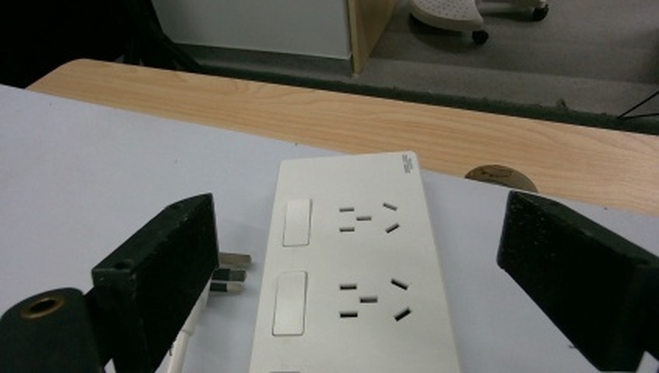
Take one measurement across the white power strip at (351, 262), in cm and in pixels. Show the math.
Actual span ≈ 8.3 cm
Edge pixels: (266, 262), (437, 262)
Span in pixels = 437 − 266 = 171 px
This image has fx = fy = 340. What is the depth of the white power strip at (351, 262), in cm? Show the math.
Distance = focal length × actual span / span in pixels = 340 × 8.3 / 171 = 16.5 cm
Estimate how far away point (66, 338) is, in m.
0.050
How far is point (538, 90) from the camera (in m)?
1.255
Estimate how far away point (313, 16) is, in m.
1.346
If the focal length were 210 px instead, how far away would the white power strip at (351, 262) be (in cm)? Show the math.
Distance = focal length × actual span / span in pixels = 210 × 8.3 / 171 = 10.2 cm
